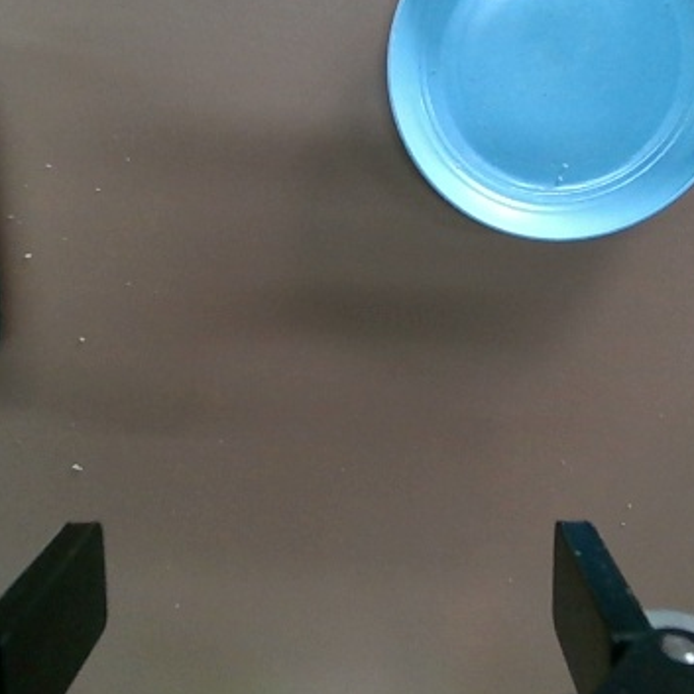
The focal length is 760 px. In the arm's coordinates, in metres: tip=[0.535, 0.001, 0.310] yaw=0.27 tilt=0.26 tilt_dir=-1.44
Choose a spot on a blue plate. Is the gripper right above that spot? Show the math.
Blue plate: at (573, 50)
Where the gripper would land: (381, 172)
Gap right in the picture ≈ 0.110 m
Gap up in the picture ≈ 0.071 m
Picture right, in the arm's axes = (cos(yaw), sin(yaw)) = (cos(0.27), sin(0.27)) = (0.964, 0.267)
Picture up, in the arm's axes = (-sin(yaw), cos(yaw)) = (-0.267, 0.964)
Move = gap right × picture right + gap up × picture up = 0.110 × (0.964, 0.267) + 0.071 × (-0.267, 0.964) = (0.087, 0.098) m
New position = tip + move = (0.535, 0.001) + (0.087, 0.098) = (0.622, 0.099) m
Distance to move = √(0.087² + 0.098²) = 0.131 m
Lined up (within 0.02 m)? 0.131 ≥ 0.02, so no
